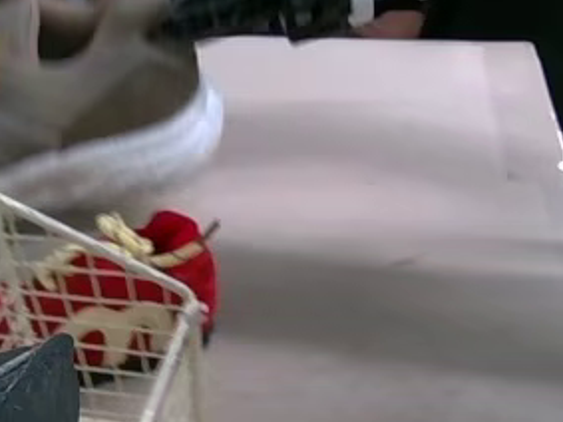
**Question:** If I'm looking through this camera, how far away is pixel (154, 0)? Use cm.
**Answer:** approximately 39.9 cm

**Question:** what is distance of pixel (345, 10) to the camera
Use cm.
**Answer:** approximately 37.9 cm

**Question:** How far into the scene is pixel (90, 10), counting from the camera? Use cm.
**Answer:** approximately 41.2 cm

**Question:** Tell me the distance from the camera to pixel (64, 92). Use cm.
**Answer:** approximately 40.0 cm

**Question:** Compute the norm of the vector from pixel (64, 92) to pixel (390, 287). Use cm.
**Answer:** approximately 19.6 cm

**Question:** camera to pixel (34, 411) longer than camera to pixel (382, 301)?
**Answer:** no

**Question:** How far back from the lens is pixel (390, 287)? Use cm.
**Answer:** approximately 41.8 cm

